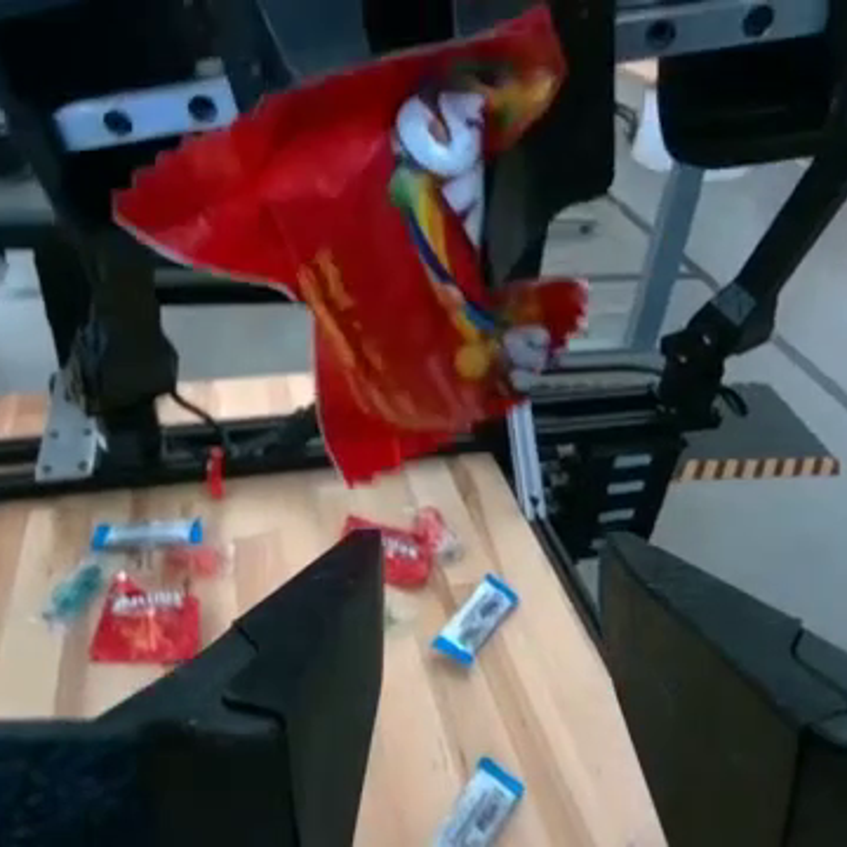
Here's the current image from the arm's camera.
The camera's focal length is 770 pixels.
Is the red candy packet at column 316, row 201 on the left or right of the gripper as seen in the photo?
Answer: left
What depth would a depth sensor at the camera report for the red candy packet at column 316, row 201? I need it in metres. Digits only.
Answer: 0.087
